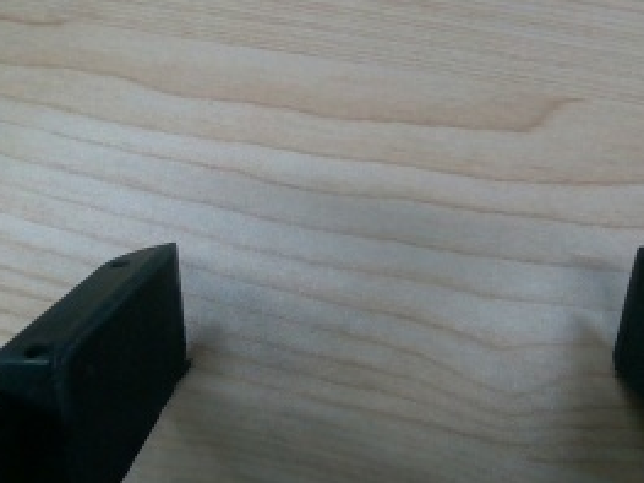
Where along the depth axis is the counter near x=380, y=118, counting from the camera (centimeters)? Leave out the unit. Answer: 12.8
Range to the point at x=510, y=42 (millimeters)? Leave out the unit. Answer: 138
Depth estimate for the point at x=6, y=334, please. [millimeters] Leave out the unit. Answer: 106
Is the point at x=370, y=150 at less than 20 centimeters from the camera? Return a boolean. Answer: true
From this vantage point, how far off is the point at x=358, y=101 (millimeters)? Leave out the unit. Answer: 130
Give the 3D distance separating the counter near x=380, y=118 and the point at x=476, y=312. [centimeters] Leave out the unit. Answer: 5.2
